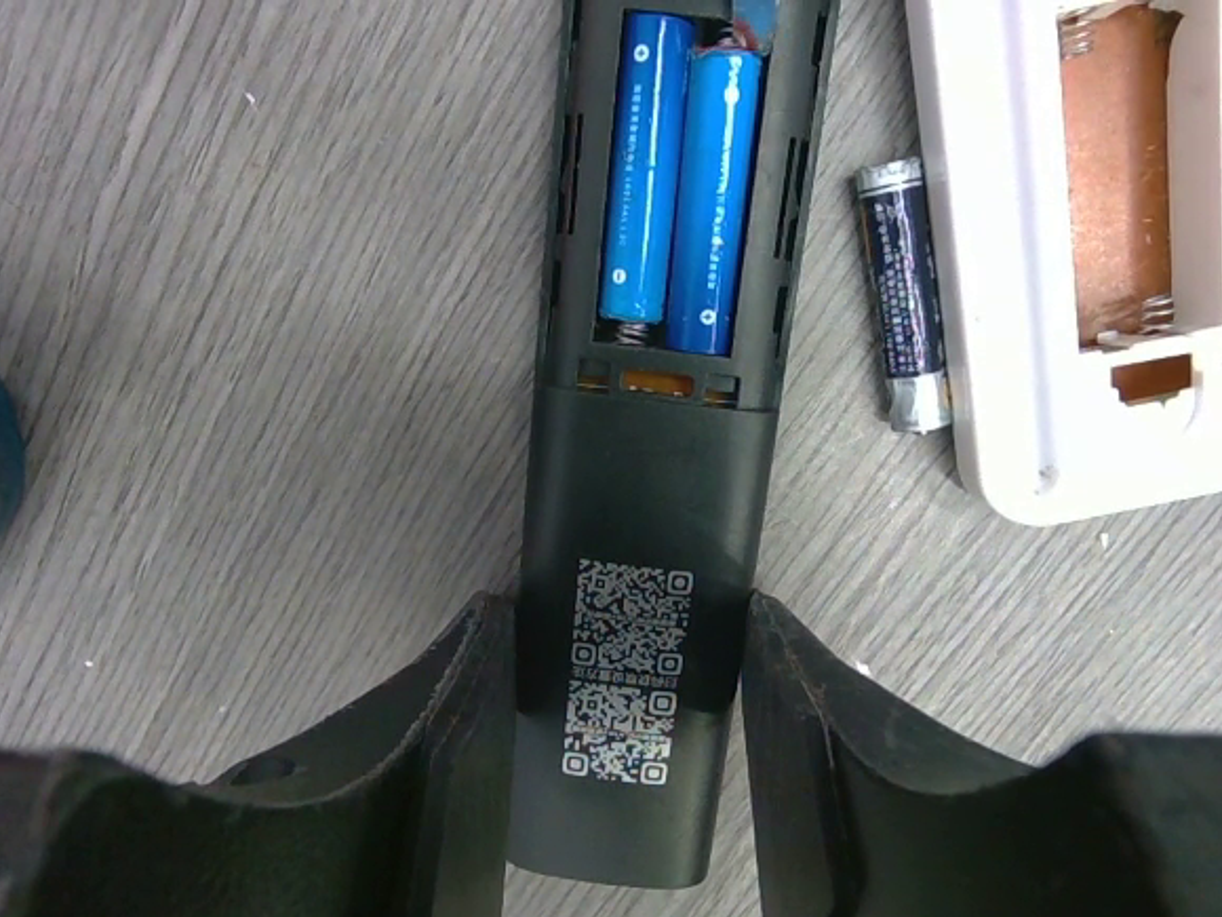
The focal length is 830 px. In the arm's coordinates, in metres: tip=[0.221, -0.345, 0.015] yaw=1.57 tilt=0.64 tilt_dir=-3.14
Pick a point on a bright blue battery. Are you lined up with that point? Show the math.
Bright blue battery: pixel (725, 74)
Spot straight below the gripper: (632, 611)
Error right in the image ≈ 0.013 m
Error up in the image ≈ 0.085 m
Image right, in the arm's axes = (cos(yaw), sin(yaw)) = (cos(1.57), sin(1.57)) = (0.001, 1.000)
Image up, in the arm's axes = (-sin(yaw), cos(yaw)) = (-1.000, 0.001)
Move = error right × image right + error up × image up = 0.013 × (0.001, 1.000) + 0.085 × (-1.000, 0.001) = (-0.085, 0.013) m
Target = tip + move = (0.221, -0.345) + (-0.085, 0.013) = (0.136, -0.332) m
Length of the move = √((-0.085)² + 0.013²) = 0.086 m
Lined up (within 0.02 m)? 0.086 ≥ 0.02, so no
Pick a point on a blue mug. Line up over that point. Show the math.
Blue mug: pixel (1, 452)
Spot straight below the gripper: (632, 611)
Error right in the image ≈ -0.104 m
Error up in the image ≈ 0.031 m
Image right, in the arm's axes = (cos(yaw), sin(yaw)) = (cos(1.57), sin(1.57)) = (0.001, 1.000)
Image up, in the arm's axes = (-sin(yaw), cos(yaw)) = (-1.000, 0.001)
Move = error right × image right + error up × image up = -0.104 × (0.001, 1.000) + 0.031 × (-1.000, 0.001) = (-0.031, -0.104) m
Target = tip + move = (0.221, -0.345) + (-0.031, -0.104) = (0.190, -0.449) m
Length of the move = √((-0.031)² + (-0.104)²) = 0.109 m
Lined up to begin with (within 0.02 m)? 0.109 ≥ 0.02, so no
